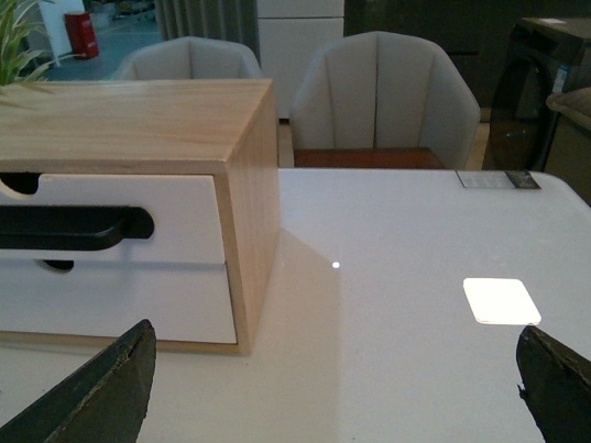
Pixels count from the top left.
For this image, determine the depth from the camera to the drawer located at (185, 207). Around 34.7 cm
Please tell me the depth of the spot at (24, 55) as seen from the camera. Around 68.1 cm
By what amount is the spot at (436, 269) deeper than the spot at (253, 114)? Around 14.6 cm
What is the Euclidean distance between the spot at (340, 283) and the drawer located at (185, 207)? Around 26.9 cm
